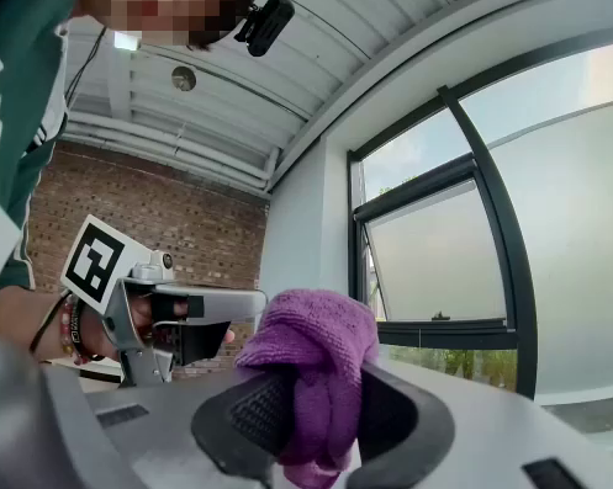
**Question:** If I'm looking through this camera, how far away is the cloth @ (311,378)? No need to be exact. Spell it out.
**Answer:** eight centimetres

**Question:** What's the z-distance of pixel (369,259) from the camera? No need to be exact. Spell it out.
**Answer:** one hundred twenty-five centimetres

**Question:** How far does pixel (246,145) lie from the point of view of this shot? No need to be exact. Spell it out.
**Answer:** one hundred ninety-three centimetres

**Question:** Is pixel (364,416) further away from the camera than pixel (220,219)? Yes or no?
**Answer:** no

**Question:** distance the cloth @ (311,378) and pixel (178,267)
No need to be exact. Spell it out.
**Answer:** one hundred eighty-three centimetres

**Question:** What's the as-the-crow-flies distance from pixel (369,259) to pixel (364,416)? No need to be exact. Spell it out.
**Answer:** one hundred twenty-five centimetres

